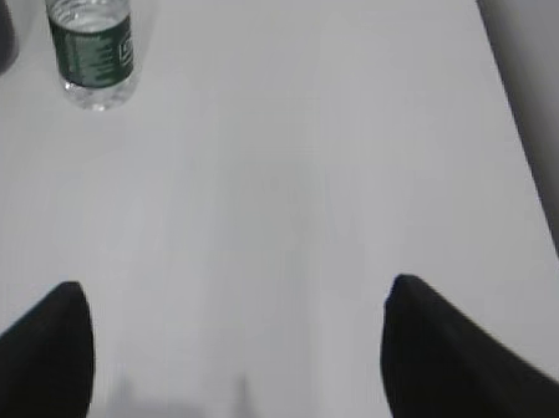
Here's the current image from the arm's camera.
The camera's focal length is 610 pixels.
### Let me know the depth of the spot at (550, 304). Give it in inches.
16.4

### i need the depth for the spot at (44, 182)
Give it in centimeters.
43.0

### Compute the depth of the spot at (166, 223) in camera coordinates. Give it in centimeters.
42.0

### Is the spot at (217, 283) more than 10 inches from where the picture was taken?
Yes.

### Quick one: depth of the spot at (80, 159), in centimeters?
44.7

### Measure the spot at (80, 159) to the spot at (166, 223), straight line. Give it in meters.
0.088

